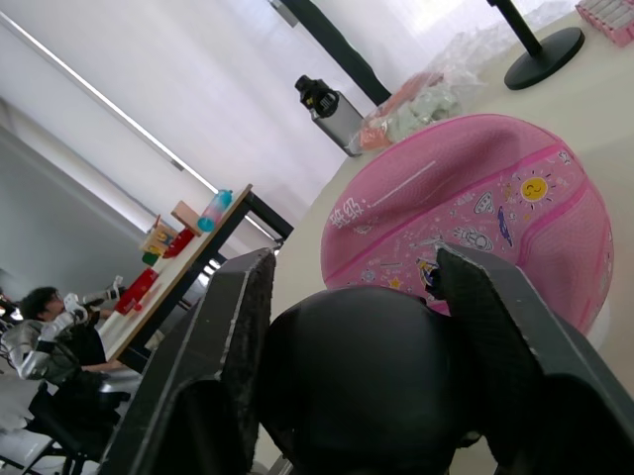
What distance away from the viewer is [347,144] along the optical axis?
2.794ft

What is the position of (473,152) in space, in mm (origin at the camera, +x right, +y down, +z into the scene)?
(89, -47, 222)

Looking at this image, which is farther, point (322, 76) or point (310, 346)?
point (322, 76)

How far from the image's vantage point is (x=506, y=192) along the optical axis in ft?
0.70

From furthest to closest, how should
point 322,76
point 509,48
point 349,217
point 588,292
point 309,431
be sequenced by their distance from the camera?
point 322,76 → point 509,48 → point 349,217 → point 588,292 → point 309,431

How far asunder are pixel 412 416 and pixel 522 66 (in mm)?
582

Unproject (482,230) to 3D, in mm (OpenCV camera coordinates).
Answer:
(104, -3, 242)

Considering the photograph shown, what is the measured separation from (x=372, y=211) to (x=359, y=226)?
0.056 ft

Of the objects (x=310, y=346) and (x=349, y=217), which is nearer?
(x=310, y=346)

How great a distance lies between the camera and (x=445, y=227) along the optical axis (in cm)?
26.1

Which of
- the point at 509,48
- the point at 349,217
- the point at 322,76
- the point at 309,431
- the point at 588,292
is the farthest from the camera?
the point at 322,76

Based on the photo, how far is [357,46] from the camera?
0.94 metres

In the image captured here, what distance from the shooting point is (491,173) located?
0.22 metres

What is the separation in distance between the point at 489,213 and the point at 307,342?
20.0 centimetres

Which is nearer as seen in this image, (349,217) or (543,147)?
(543,147)

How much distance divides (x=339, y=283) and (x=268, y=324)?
0.21m

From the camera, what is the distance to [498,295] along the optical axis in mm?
66

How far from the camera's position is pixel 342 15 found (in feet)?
2.94

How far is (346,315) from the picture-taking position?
7.5 centimetres

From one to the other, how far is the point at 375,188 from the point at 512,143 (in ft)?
0.29

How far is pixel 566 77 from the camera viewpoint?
0.45 metres

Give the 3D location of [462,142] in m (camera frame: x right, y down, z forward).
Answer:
(0.083, -0.053, 0.223)

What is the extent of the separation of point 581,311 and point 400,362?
0.535 feet
